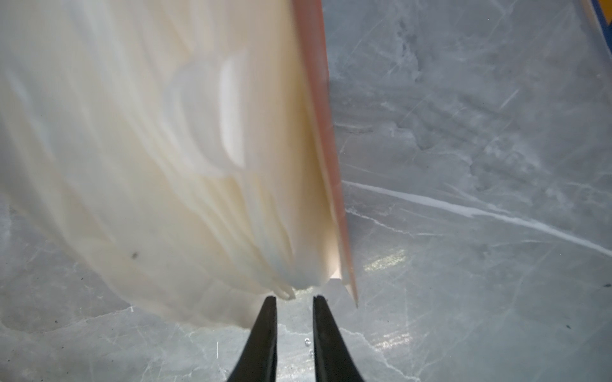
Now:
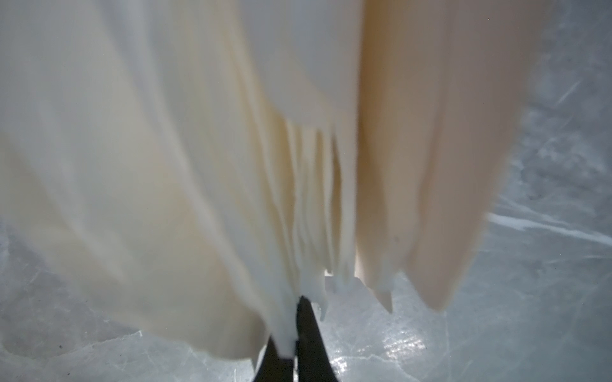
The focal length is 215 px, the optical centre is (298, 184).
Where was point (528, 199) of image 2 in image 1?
[476, 190]
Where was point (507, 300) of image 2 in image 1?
[458, 278]
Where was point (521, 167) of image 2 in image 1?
[470, 162]
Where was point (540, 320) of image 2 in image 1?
[485, 296]
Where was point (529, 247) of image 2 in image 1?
[477, 232]
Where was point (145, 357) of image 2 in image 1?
[135, 331]
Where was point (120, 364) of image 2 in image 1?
[112, 337]
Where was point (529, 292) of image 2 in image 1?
[476, 271]
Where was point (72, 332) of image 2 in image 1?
[67, 308]
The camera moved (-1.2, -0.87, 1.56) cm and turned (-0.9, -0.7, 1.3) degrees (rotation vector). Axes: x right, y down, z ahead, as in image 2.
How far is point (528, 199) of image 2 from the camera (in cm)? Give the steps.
Same point in image 1: (476, 190)
Lens distortion: small
With the camera's turn undone = (476, 190) rotated by (0.9, 0.7, -1.3) degrees = (480, 183)
Disparity in x = 480 − 528 = -48 px
Pixels from centre = 480 − 298 = 182 px
Depth = (focal length × move right − pixels from centre × move ahead) / disparity = (215 × (-1.2) − 182 × 1.56) / (-48) = (-258 − 283.92) / (-48) = -541.92 / (-48) = 11.3 cm
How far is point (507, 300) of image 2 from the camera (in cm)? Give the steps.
Same point in image 1: (458, 278)
Lens distortion: small, but non-square pixels can throw off triangulation
Depth ≈ 11.7 cm
